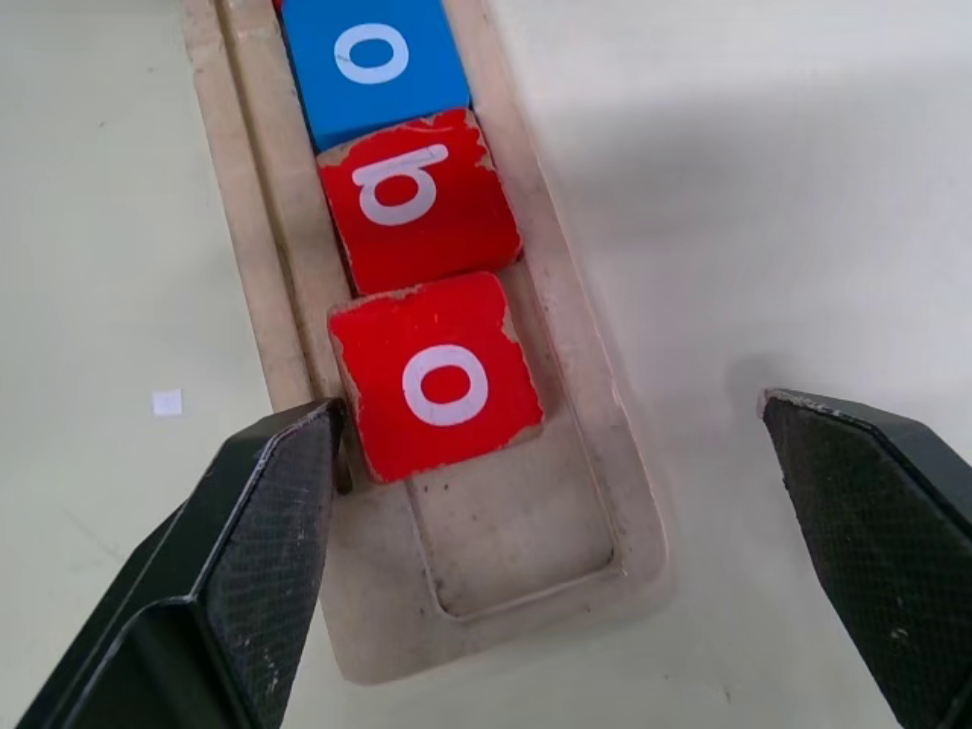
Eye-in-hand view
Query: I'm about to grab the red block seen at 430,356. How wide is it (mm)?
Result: My estimate is 29 millimetres.
